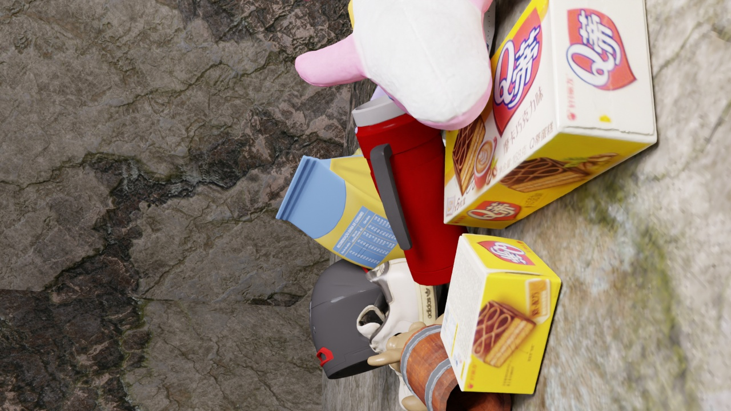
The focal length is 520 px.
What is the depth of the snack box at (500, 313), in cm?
43.5
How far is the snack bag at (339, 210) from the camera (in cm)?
70.1
